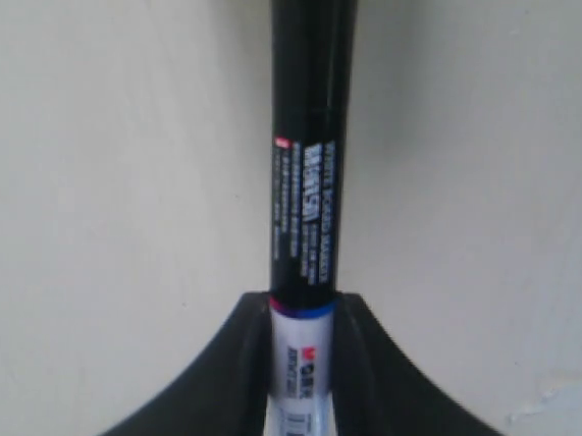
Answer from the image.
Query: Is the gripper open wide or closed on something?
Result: The gripper is closed on a marker.
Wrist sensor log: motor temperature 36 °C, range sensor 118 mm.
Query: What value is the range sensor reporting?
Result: 118 mm
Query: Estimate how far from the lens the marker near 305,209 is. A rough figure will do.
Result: Around 4 inches.
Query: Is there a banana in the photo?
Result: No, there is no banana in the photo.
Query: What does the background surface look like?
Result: A plain, pale whitish surface
